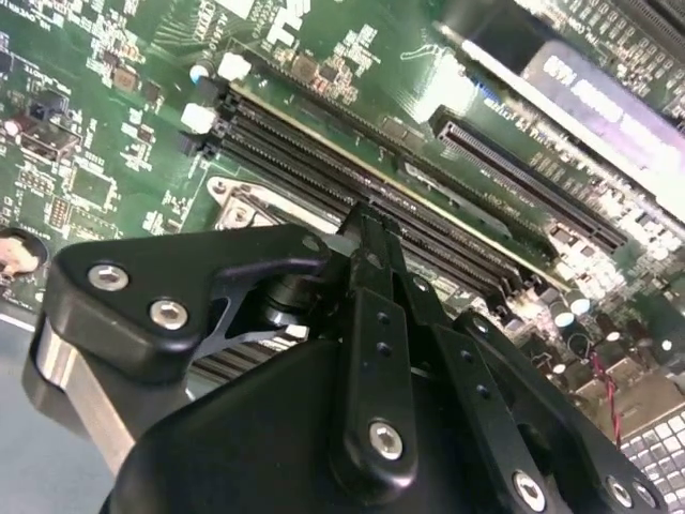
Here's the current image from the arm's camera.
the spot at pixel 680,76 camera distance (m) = 0.141
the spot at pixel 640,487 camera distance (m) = 0.084
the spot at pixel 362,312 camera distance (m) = 0.093
